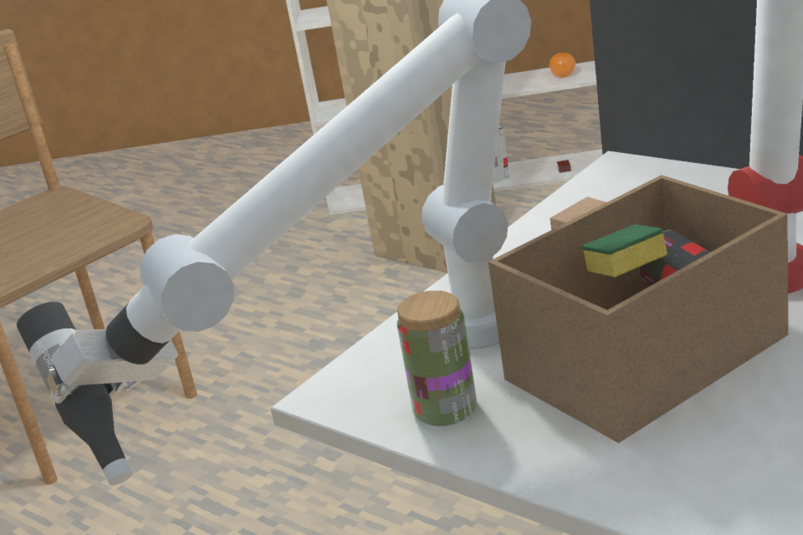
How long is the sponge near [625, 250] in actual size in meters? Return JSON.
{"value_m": 0.10}
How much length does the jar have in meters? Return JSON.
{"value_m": 0.16}
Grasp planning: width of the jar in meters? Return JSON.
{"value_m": 0.08}
